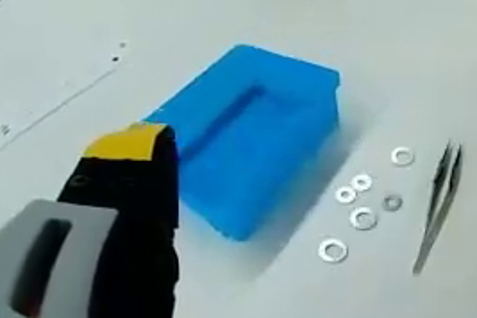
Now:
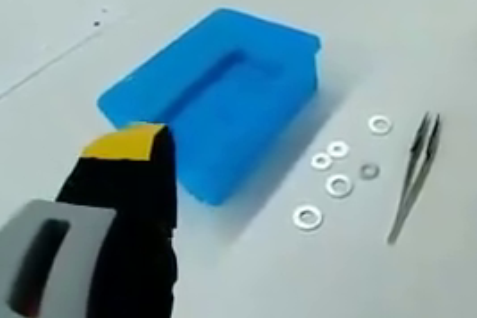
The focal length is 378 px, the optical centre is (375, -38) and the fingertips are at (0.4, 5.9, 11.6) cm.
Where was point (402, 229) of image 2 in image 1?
[426, 260]
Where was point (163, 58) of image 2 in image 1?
[186, 94]
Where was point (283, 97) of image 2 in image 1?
[304, 131]
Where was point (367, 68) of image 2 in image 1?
[386, 102]
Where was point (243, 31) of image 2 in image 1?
[263, 66]
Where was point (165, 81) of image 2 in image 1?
[188, 117]
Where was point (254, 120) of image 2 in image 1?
[277, 157]
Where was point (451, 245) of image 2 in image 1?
[474, 273]
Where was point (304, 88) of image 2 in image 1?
[325, 122]
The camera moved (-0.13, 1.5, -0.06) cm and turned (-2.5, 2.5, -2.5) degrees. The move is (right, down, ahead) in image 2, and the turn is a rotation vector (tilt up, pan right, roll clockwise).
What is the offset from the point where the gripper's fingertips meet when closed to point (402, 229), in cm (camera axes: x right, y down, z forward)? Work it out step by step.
Match in image 1: (426, 260)
Lens distortion: too large to triangulate
Depth by eye ~ 20.2 cm
Right of the camera ~ 1.7 cm
Down from the camera ~ 17.6 cm
From the fingertips = (right, down, depth) - fingertips = (1.7, 17.6, 20.2) - (0.4, 5.9, 11.6) = (1.3, 11.7, 8.6) cm
Between the fingers? no
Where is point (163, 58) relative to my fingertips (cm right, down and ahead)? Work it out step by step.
Match in image 1: (186, 94)
Lens distortion: too large to triangulate
Depth by eye ~ 28.8 cm
Right of the camera ~ -18.8 cm
Down from the camera ~ 8.5 cm
From the fingertips = (right, down, depth) - fingertips = (-18.8, 8.5, 28.8) - (0.4, 5.9, 11.6) = (-19.2, 2.6, 17.2) cm
Between the fingers? no
